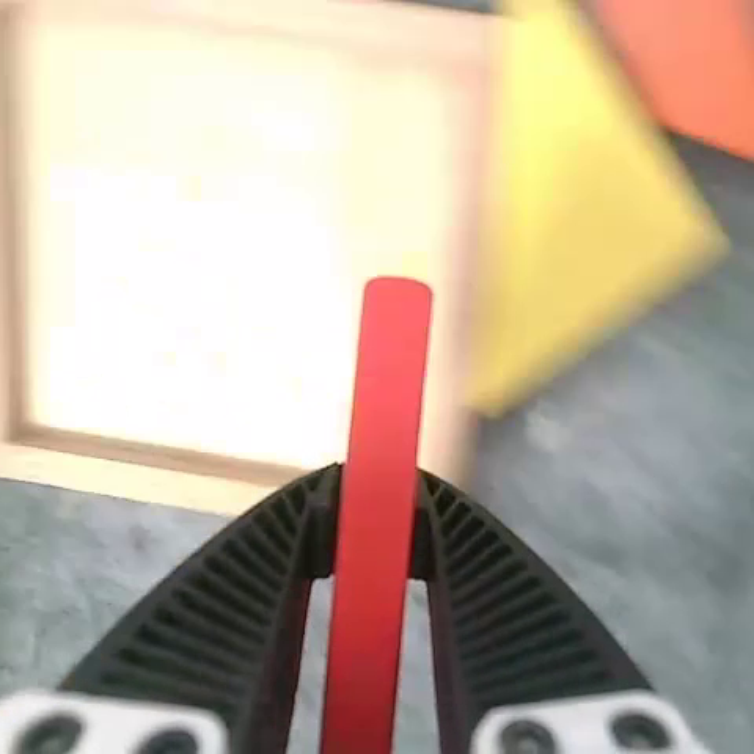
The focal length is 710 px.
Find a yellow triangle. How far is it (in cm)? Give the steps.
Position in the image: (599, 223)
Edges: (486, 204), (714, 222)
Apparent span = sqrt((714 - 486)^2 + (222 - 204)^2) = 229 px
Physical span ≈ 5.5 cm
Distance from the camera = focal length * physical span / apparent span = 710 * 5.5 / 229 = 17.1 cm
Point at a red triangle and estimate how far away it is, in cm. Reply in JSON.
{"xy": [707, 62], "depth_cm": 15.4}
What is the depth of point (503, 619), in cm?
9.3
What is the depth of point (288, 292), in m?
0.18
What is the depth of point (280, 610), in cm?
9.3
